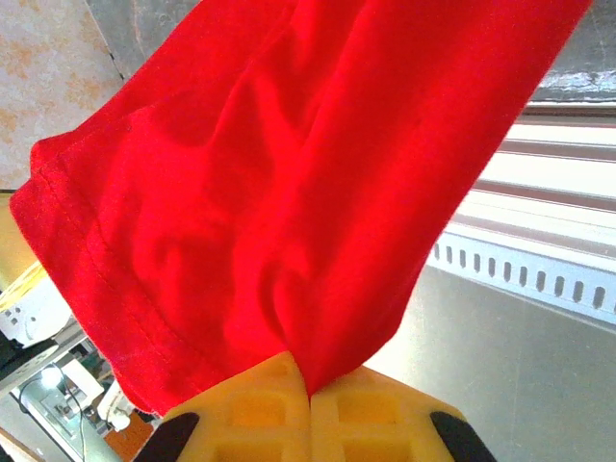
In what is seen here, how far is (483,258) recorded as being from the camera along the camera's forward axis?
0.28 meters

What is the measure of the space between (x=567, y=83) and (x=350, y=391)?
0.19 metres

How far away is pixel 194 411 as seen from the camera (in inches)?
2.54

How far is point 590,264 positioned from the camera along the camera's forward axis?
225 mm

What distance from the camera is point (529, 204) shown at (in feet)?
0.76

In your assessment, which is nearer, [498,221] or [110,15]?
[498,221]

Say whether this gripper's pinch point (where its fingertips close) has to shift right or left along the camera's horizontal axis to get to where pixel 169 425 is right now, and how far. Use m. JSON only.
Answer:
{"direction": "left", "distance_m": 0.023}

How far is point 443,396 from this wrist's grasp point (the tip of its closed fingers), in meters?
0.40

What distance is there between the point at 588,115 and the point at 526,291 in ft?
0.43

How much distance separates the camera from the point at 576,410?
301 mm

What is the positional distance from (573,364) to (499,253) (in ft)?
0.34

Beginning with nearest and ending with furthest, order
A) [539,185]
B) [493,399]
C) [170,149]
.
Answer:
[170,149] → [539,185] → [493,399]

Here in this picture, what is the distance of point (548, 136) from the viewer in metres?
0.20

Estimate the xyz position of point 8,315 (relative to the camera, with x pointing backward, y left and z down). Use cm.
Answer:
(-39.5, 32.2, 9.3)

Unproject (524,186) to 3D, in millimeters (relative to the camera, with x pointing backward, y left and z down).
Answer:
(-227, -129, -25)

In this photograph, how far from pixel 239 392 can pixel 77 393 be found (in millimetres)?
950

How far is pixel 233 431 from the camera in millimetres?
59

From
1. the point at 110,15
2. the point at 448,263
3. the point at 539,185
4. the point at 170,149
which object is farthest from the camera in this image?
the point at 110,15

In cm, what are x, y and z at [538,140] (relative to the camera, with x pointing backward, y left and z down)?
(-20.7, -12.6, -4.9)

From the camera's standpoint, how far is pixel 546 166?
8.34 inches

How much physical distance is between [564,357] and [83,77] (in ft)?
2.29

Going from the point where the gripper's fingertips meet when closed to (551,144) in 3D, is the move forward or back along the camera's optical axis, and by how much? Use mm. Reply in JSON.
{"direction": "forward", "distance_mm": 110}

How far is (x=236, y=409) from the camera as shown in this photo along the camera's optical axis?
0.227ft

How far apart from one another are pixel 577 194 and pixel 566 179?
0.01m

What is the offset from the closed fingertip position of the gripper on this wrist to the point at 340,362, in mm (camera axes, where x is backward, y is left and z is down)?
(14, -6, -7)

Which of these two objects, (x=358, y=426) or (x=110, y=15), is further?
(x=110, y=15)

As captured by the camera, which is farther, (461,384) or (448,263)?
(461,384)
